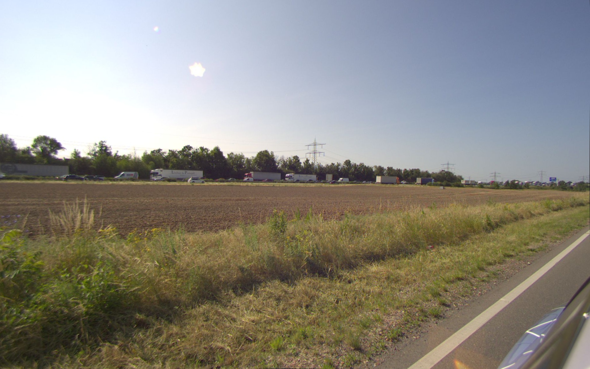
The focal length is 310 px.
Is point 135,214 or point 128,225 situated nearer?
point 128,225

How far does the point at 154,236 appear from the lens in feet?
27.1

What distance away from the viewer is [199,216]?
12.8 metres

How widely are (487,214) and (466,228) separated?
7.58ft

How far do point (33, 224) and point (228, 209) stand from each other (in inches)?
322

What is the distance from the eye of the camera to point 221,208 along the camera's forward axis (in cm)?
1669

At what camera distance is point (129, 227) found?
9.83 metres

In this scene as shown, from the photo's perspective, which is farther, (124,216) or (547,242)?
(124,216)

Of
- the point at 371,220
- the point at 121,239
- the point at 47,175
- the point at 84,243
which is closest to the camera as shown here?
the point at 84,243

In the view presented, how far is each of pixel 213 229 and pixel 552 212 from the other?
62.5 feet

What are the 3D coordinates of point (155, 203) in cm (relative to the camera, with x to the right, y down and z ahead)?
(-876, 137, 1978)

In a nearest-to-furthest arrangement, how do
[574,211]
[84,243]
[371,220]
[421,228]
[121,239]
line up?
[84,243]
[121,239]
[421,228]
[371,220]
[574,211]

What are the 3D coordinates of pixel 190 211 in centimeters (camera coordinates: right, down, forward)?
(-491, 144, 1480)

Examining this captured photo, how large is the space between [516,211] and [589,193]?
100 feet

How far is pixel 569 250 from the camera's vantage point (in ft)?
23.4

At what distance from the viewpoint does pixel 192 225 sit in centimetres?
1060

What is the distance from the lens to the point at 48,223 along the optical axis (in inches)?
404

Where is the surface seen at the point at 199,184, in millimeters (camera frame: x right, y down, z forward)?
(-21773, 788, 72352)

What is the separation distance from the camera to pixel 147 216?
12517mm

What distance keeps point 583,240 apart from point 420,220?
4.26 meters

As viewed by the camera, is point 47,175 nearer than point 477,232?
No

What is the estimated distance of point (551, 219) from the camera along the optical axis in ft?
45.0

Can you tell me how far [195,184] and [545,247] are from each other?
2785 inches
